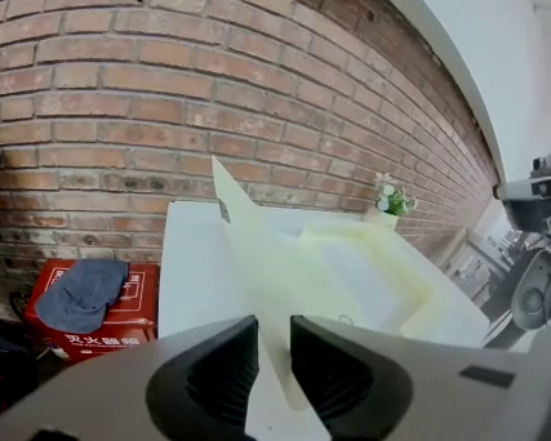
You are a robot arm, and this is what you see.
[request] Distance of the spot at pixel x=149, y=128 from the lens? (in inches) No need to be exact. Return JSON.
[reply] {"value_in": 14}
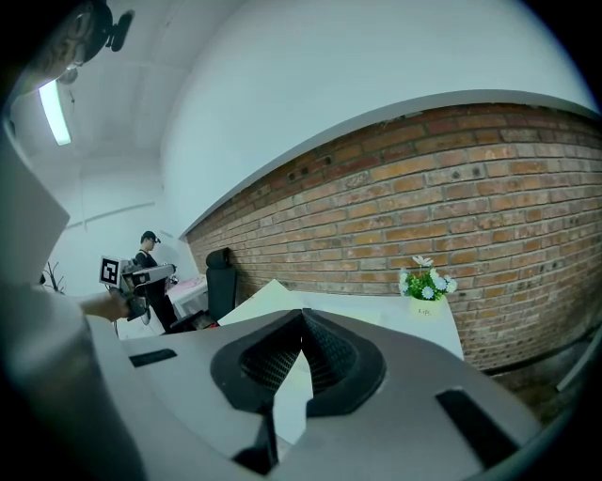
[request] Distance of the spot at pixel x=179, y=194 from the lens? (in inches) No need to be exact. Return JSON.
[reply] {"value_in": 50}
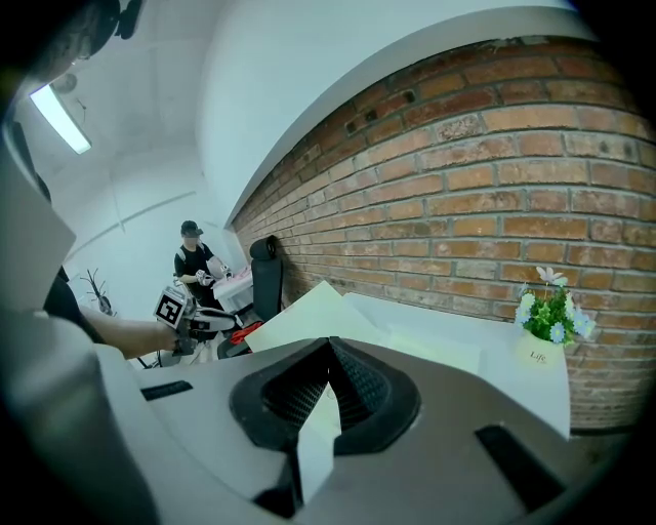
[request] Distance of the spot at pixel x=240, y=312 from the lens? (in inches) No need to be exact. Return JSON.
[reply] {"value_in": 95}
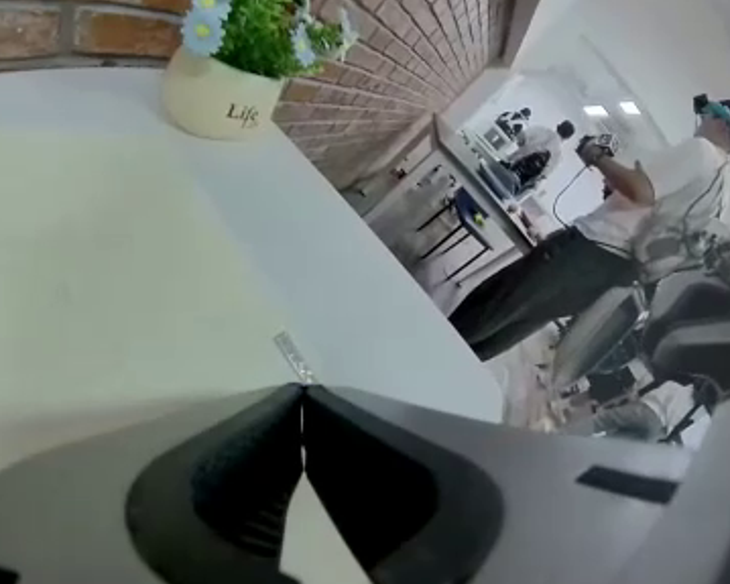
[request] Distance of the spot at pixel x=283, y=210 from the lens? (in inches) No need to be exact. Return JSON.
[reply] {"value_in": 11}
